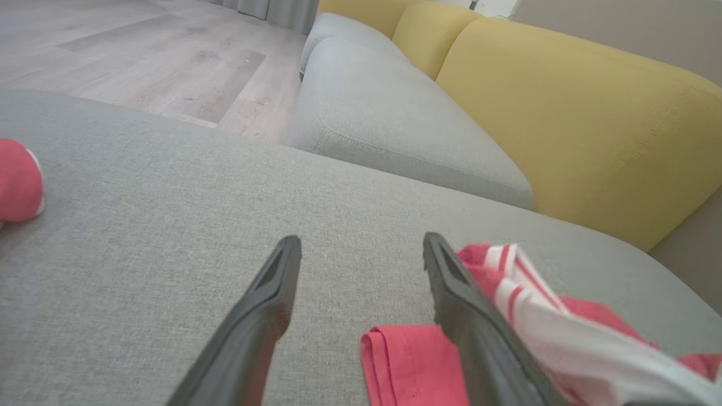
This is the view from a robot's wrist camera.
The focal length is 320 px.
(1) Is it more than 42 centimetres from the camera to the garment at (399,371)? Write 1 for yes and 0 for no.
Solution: 0
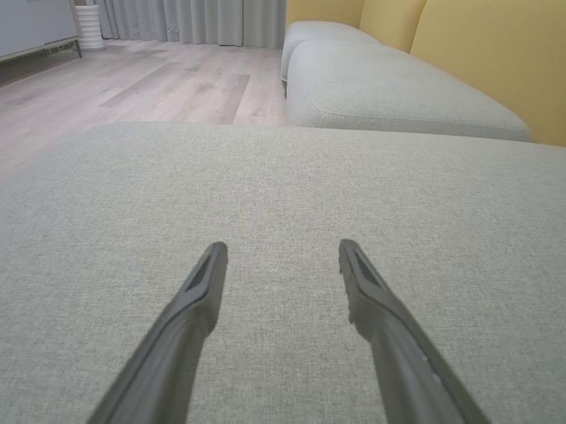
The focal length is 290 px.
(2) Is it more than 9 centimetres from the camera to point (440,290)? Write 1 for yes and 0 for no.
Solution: 1
